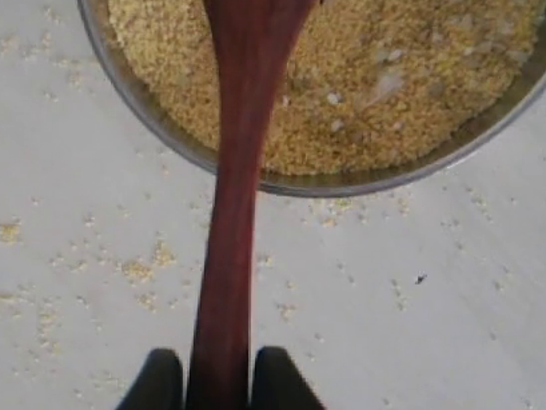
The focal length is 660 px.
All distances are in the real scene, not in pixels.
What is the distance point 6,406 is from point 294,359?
124 mm

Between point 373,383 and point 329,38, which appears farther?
point 373,383

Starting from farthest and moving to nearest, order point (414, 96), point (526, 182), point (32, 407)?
point (32, 407) → point (526, 182) → point (414, 96)

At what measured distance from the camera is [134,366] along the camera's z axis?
260 millimetres

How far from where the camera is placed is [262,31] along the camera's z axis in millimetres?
121

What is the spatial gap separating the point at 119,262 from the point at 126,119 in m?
0.056

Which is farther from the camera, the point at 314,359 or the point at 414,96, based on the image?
the point at 314,359

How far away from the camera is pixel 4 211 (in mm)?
259

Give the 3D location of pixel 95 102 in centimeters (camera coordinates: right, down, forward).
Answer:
(-6.8, -4.0, 24.9)

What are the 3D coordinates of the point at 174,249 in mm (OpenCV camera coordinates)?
(-38, 17, 253)

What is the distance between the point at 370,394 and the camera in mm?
251

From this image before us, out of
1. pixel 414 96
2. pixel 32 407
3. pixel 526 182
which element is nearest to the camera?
pixel 414 96

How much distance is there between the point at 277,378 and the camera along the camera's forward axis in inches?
4.03

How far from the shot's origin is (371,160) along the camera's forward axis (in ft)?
0.633

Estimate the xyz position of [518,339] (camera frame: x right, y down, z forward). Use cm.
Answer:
(8.7, 4.8, 24.4)

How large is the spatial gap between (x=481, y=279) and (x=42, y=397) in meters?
0.180

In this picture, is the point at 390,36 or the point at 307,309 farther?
the point at 307,309

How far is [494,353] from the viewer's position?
24.5 cm

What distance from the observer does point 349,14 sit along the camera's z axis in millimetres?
197

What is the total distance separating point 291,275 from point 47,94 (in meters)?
0.118

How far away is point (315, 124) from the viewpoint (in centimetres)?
19.7

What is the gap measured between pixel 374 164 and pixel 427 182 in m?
0.055

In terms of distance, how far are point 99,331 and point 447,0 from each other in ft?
0.573
